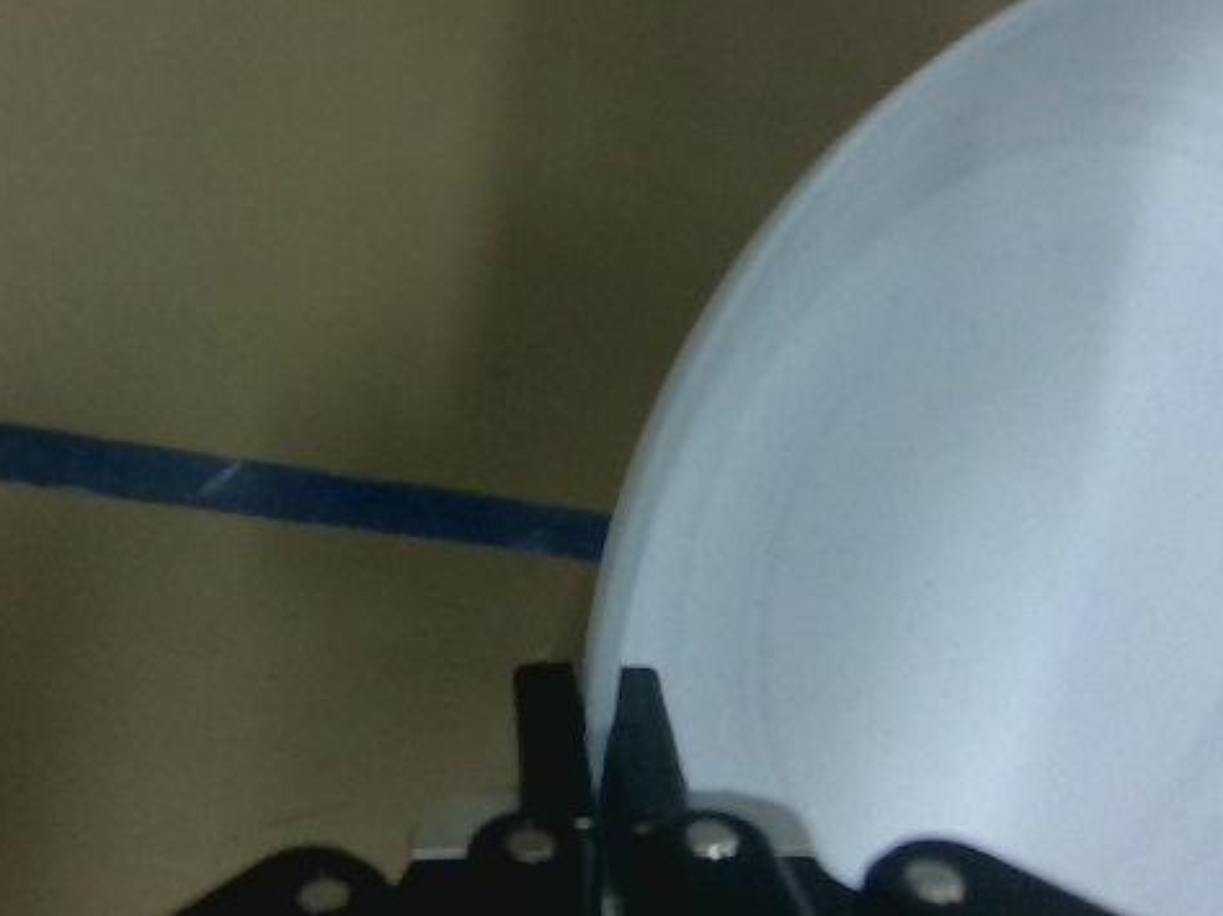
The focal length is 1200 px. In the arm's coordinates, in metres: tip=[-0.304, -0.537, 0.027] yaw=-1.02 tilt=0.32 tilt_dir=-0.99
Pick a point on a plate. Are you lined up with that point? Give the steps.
Plate: pixel (958, 566)
Where the gripper would land: (481, 624)
Offset right in the image ≈ 0.077 m
Offset up in the image ≈ 0.009 m
Image right, in the arm's axes = (cos(yaw), sin(yaw)) = (cos(-1.02), sin(-1.02)) = (0.523, -0.852)
Image up, in the arm's axes = (-sin(yaw), cos(yaw)) = (0.852, 0.523)
Move = offset right * image right + offset up * image up = 0.077 * (0.523, -0.852) + 0.009 * (0.852, 0.523) = (0.048, -0.061) m
New position = tip + move = (-0.304, -0.537) + (0.048, -0.061) = (-0.256, -0.598) m
Distance to move = sqrt(0.048^2 + (-0.061)^2) = 0.078 m
Lined up (within 0.02 m)? 0.078 >= 0.02, so no
